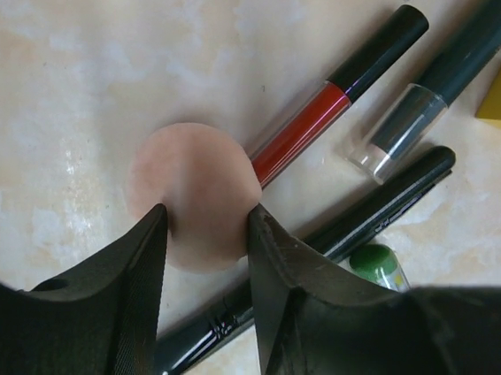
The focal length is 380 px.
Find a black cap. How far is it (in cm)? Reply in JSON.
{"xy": [403, 29], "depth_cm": 13.7}
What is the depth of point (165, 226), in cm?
13.2
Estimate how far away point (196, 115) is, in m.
0.154
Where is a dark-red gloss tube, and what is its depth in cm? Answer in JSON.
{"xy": [371, 60], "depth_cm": 13.9}
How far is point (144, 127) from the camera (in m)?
0.156
